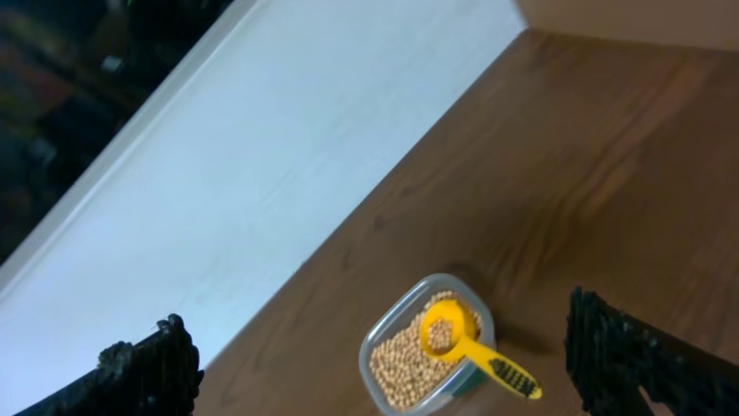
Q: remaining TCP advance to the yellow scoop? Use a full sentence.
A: Moving straight along its axis, the tool tip reaches the level of the yellow scoop after 17.6 cm.
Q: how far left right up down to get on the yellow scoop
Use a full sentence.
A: To point right at the yellow scoop, I need to shift 12.3 cm right and 20.5 cm down.
